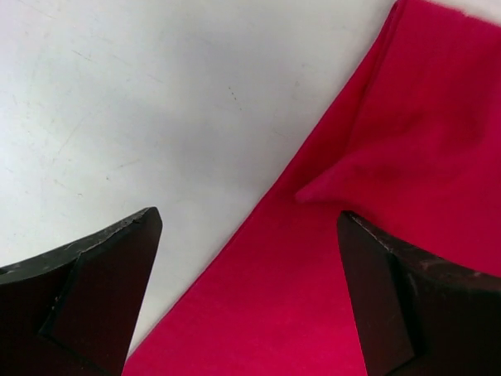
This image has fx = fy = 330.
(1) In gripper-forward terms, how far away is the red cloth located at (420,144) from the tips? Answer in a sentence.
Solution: The remaining forward travel before the fingers are even with the red cloth located at (420,144) is 2.8 centimetres.
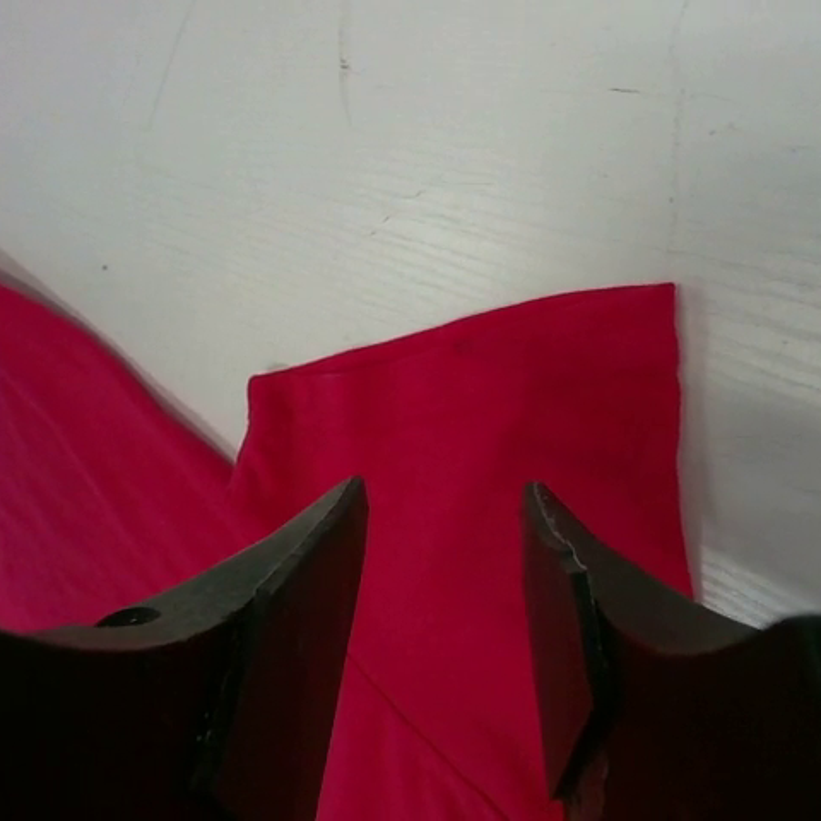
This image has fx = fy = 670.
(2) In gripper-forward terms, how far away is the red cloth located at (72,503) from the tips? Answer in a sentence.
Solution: The remaining forward travel before the fingers are even with the red cloth located at (72,503) is 11.3 centimetres.
